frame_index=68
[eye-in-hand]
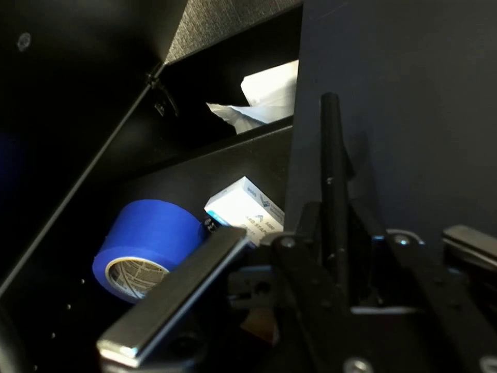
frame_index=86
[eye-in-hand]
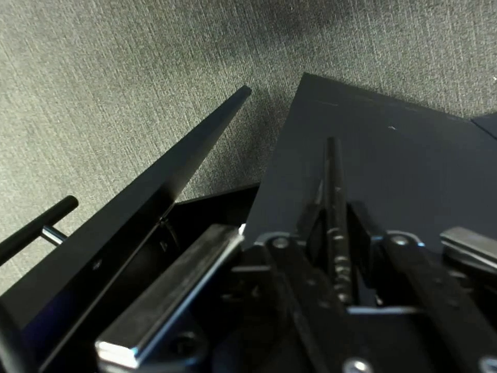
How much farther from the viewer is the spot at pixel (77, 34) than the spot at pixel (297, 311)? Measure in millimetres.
Approximately 811 millimeters.

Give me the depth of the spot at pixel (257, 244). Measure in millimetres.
Approximately 124 millimeters.

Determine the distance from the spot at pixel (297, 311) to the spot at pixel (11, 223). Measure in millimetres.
Approximately 1281 millimeters.

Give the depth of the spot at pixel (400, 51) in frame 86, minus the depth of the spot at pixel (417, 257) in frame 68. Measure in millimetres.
675 millimeters.

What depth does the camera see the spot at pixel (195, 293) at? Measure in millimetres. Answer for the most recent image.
Approximately 99 millimeters.

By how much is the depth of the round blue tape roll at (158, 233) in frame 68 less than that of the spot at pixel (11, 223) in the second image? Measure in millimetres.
739 millimeters.

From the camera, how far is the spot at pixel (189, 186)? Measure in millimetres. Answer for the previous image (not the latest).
Approximately 437 millimeters.

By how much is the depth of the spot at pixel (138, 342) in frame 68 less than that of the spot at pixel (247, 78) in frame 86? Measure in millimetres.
788 millimeters.

